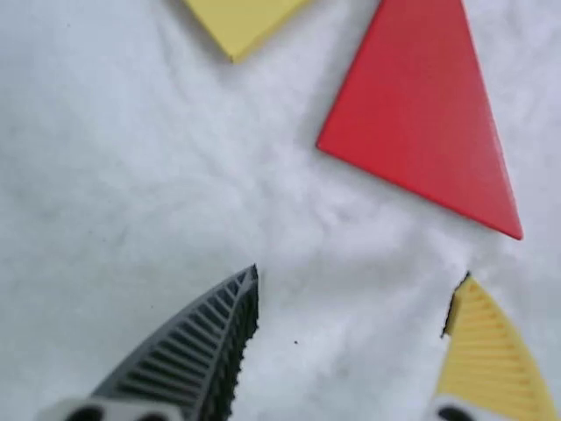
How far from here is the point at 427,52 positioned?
11.0 cm

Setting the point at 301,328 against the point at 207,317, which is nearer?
the point at 207,317

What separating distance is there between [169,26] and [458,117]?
0.09m

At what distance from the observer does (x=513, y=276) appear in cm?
13.1

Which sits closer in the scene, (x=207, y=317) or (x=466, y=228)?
(x=207, y=317)

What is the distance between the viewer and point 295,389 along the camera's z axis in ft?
0.47

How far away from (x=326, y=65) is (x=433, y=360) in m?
0.11

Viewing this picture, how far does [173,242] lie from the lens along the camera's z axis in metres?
0.13

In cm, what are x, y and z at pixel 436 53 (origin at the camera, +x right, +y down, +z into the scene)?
(4.3, -4.3, 11.0)

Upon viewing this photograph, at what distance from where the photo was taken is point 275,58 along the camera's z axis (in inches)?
4.71

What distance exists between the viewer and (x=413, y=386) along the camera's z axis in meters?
0.14

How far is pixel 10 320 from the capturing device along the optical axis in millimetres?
144

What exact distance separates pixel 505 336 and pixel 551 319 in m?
0.05

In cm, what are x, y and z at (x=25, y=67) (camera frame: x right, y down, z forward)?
(-7.9, -4.5, 12.3)

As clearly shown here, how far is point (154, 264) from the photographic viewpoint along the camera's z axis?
0.14 m

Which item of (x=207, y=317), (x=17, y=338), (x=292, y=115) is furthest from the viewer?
(x=17, y=338)

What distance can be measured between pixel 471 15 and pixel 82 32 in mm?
115

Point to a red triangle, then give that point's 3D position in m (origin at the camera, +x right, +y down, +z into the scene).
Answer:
[421,132], at (0.041, -0.023, 0.114)
